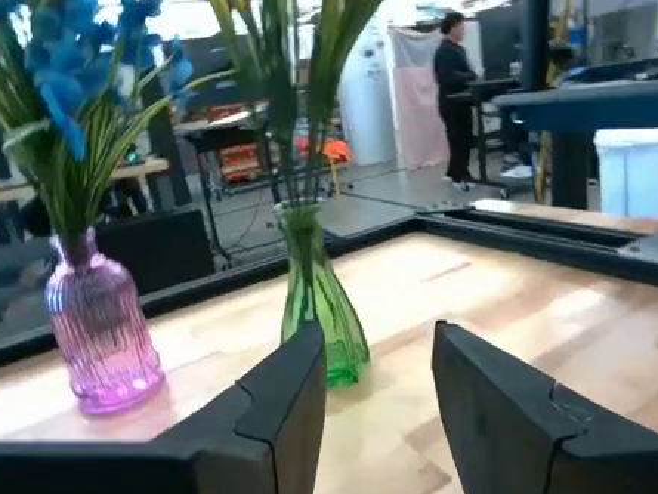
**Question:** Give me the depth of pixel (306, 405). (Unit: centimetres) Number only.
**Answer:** 7.6

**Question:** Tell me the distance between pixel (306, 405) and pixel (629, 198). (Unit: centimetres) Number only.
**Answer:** 319.2

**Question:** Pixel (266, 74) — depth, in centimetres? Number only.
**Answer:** 27.3

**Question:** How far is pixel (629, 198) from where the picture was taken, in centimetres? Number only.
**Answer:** 273.1

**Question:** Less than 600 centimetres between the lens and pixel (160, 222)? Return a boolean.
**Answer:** true

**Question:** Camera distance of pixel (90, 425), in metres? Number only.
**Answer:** 0.335

